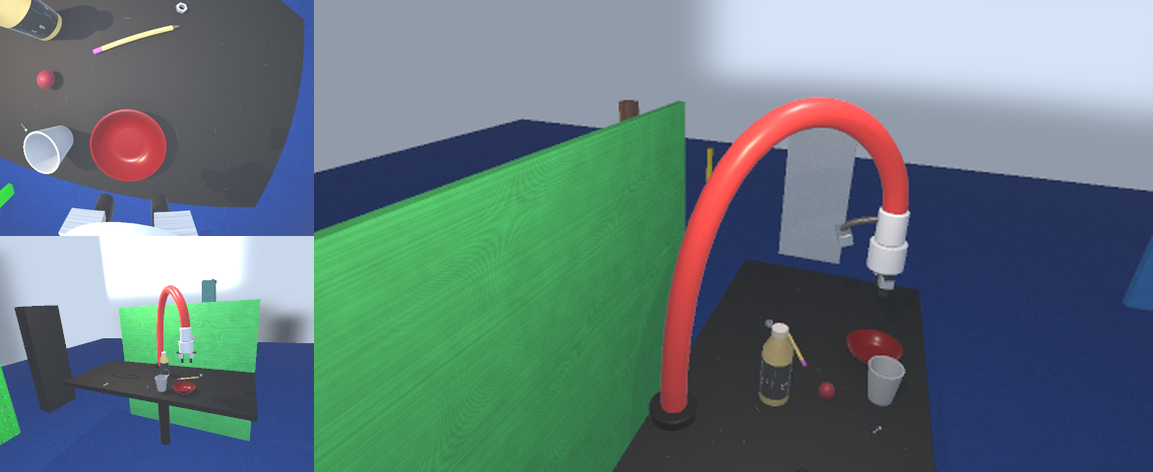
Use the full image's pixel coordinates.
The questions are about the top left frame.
(1) Find which of the cup and the bottle is closer to the robot's fingertips. Use a full sentence.
Solution: Of the cup and the bottle, the one closer to the gripper's fingertips is the cup.
(2) Distance from the end of the fingers to the ball, please. (in cm) A rough figure will do. Use a full sentence.
Solution: The ball is located 22 cm from the end effector's fingertips.
(3) Do you know how far the fingertips are from the nut in cm? A rough figure will do. Use a full sentence.
Solution: The gap from the gripper tips to the nut is around 29 cm.
